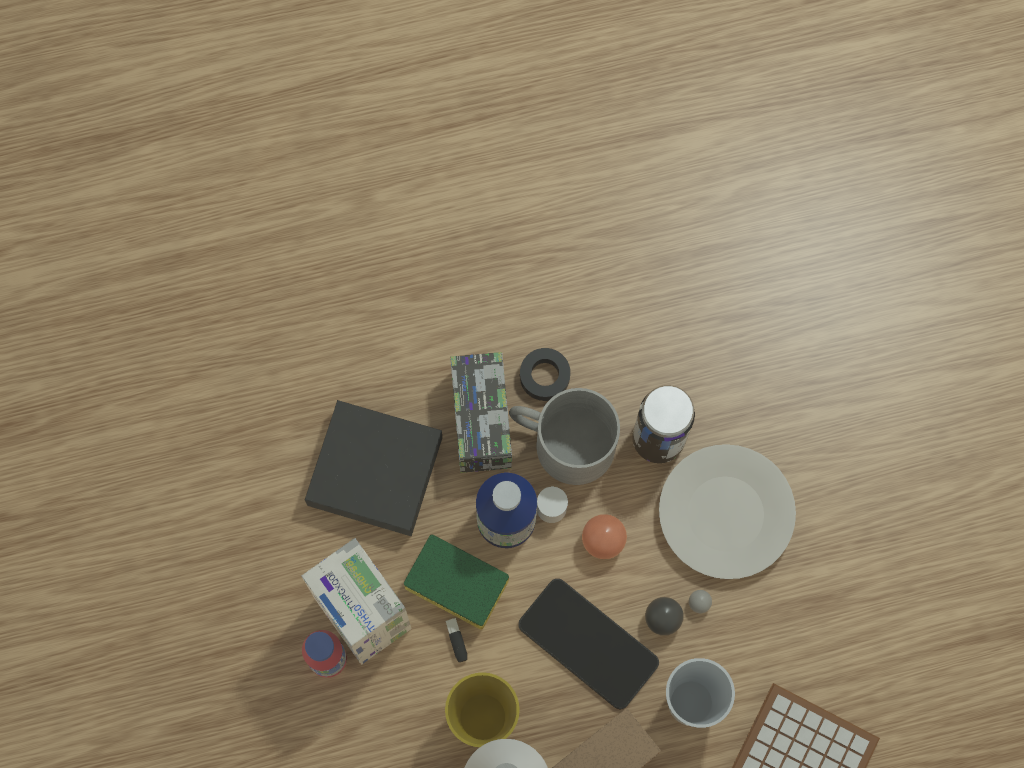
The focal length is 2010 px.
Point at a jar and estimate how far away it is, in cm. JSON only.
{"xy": [663, 424], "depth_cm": 216.7}
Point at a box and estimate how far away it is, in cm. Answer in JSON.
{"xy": [481, 412], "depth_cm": 224.0}
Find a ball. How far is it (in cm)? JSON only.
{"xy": [664, 616], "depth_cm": 221.2}
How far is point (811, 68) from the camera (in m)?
2.422
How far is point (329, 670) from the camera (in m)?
2.177
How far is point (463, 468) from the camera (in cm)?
227.2
